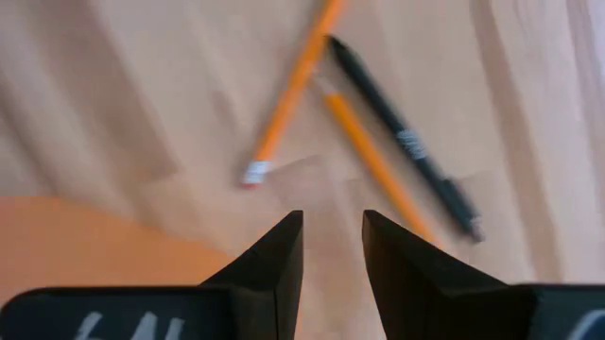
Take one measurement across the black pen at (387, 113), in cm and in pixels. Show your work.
Physical span ≈ 14.5 cm
Opposite edges: (330, 39), (482, 238)
Apparent span = √((482 - 330)² + (238 - 39)²) = 250 px
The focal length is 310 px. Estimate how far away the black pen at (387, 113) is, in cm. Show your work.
Depth = focal length · physical span / apparent span = 310 · 14.5 / 250 = 18.0 cm
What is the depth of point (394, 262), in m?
0.077
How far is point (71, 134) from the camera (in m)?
0.173
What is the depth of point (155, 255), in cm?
19.1
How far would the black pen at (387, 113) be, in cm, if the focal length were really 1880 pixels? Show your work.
Depth = focal length · physical span / apparent span = 1880 · 14.5 / 250 = 109.0 cm
